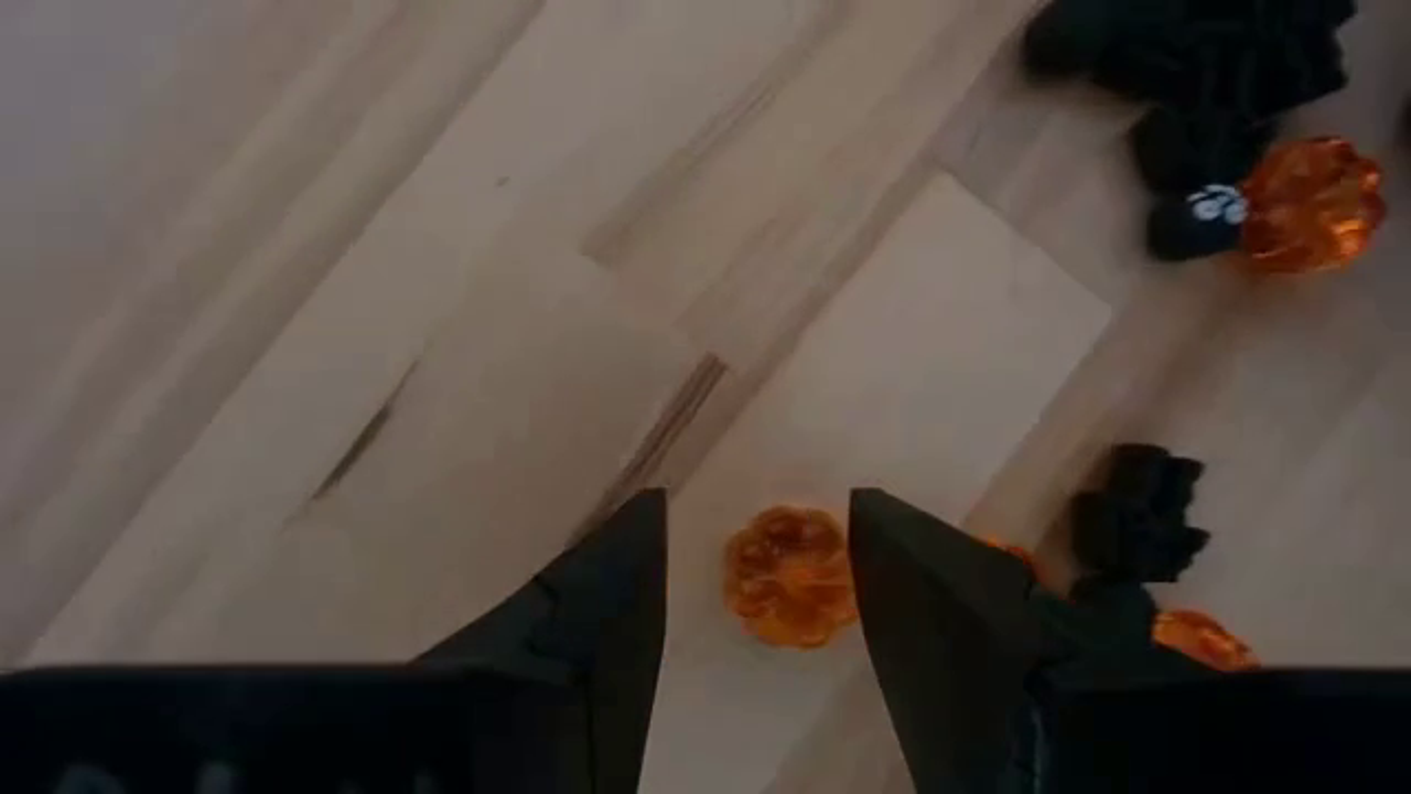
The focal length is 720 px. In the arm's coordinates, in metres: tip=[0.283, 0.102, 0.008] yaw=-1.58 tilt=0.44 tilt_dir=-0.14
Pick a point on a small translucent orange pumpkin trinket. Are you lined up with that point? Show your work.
Small translucent orange pumpkin trinket: at (790, 596)
Spot straight below the gripper: (764, 521)
Error right in the image ~ 0.004 m
Error up in the image ~ -0.012 m
Image right, in the arm's axes = (cos(yaw), sin(yaw)) = (cos(-1.58), sin(-1.58)) = (-0.009, -1.000)
Image up, in the arm's axes = (-sin(yaw), cos(yaw)) = (1.000, -0.009)
Move = error right * image right + error up * image up = 0.004 * (-0.009, -1.000) + (-0.012) * (1.000, -0.009) = (-0.012, -0.004) m
New position = tip + move = (0.283, 0.102) + (-0.012, -0.004) = (0.271, 0.098) m
Length of the move = sqrt((-0.012)**2 + (-0.004)**2) = 0.013 m
Lined up (within 0.02 m)? 0.013 < 0.02, so yes
